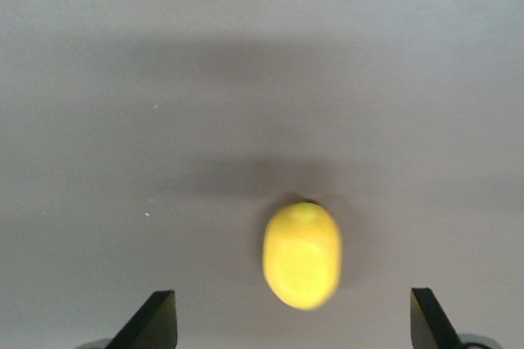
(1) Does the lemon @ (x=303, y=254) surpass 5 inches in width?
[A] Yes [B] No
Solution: B
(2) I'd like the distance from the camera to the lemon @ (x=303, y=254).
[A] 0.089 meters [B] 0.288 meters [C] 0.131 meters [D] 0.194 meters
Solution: B
